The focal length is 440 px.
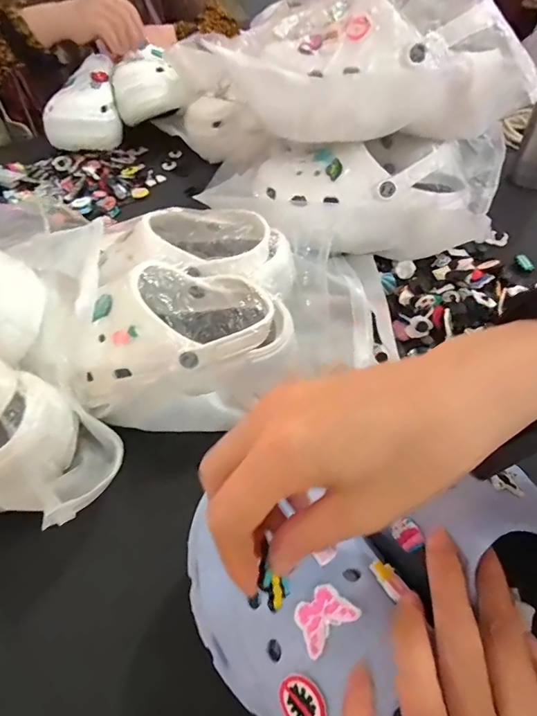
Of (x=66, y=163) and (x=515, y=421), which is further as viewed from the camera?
(x=66, y=163)

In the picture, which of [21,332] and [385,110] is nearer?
[21,332]

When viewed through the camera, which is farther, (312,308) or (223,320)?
(312,308)

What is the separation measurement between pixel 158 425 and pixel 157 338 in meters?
0.083

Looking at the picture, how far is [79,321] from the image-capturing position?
0.378 m

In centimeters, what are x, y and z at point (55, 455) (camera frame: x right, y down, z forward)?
(-16.0, 7.3, 32.7)

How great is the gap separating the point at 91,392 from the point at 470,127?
0.446 meters

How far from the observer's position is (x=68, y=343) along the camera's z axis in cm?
37.2

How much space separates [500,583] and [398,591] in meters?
0.049

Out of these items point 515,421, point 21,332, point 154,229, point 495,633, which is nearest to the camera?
point 515,421

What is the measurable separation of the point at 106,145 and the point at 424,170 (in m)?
0.494

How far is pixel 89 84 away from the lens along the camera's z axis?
0.656m

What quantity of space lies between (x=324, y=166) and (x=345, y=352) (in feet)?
0.738

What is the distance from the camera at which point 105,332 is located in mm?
380

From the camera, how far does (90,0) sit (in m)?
0.612

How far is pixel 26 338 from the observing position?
1.191 ft

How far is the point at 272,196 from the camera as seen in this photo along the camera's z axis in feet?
1.658

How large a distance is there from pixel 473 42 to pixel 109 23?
1.672 feet

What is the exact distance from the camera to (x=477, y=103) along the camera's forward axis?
426mm

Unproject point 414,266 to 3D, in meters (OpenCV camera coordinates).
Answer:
(0.168, -0.105, 0.500)

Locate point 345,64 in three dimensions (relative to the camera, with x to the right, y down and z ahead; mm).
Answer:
(75, -285, 425)

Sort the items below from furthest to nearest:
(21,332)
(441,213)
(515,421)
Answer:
1. (441,213)
2. (21,332)
3. (515,421)

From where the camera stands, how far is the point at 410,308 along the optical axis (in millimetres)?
460
